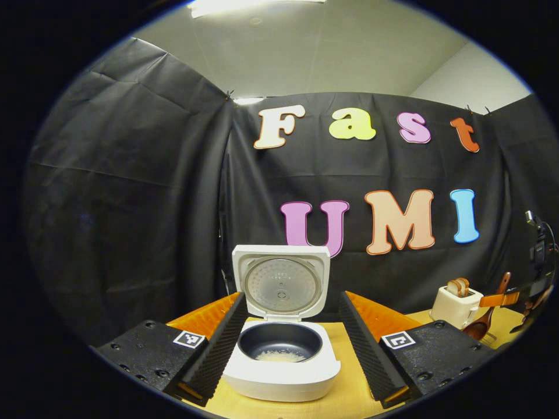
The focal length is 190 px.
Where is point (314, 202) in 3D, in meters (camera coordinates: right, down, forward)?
(0.151, -0.036, 0.789)

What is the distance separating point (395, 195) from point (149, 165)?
940 mm

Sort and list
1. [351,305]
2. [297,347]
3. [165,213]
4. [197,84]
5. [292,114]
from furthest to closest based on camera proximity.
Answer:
[292,114]
[197,84]
[165,213]
[297,347]
[351,305]

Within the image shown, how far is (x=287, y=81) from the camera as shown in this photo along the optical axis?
105.0 cm

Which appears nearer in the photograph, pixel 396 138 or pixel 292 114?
pixel 396 138

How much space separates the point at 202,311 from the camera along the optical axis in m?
0.10

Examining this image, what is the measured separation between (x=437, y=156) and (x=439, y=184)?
0.17 m

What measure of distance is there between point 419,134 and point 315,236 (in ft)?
2.54

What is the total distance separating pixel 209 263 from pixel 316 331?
559 mm

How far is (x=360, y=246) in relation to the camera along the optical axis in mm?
692

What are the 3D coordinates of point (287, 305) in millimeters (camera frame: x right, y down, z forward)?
(18, 292, 440)

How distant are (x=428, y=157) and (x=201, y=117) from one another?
1101mm

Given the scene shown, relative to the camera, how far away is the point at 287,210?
0.82 metres

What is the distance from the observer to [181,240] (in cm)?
65.0

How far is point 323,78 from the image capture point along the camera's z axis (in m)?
1.16

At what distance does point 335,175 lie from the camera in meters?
0.77

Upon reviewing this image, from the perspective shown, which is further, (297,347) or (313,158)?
(313,158)

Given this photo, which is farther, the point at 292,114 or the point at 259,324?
the point at 292,114

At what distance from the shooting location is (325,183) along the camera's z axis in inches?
30.82

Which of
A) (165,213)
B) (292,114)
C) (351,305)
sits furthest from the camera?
(292,114)

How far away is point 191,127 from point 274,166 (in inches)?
17.92

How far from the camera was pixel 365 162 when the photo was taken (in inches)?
28.85

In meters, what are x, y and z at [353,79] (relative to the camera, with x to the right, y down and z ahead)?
(0.616, -1.308, 1.151)
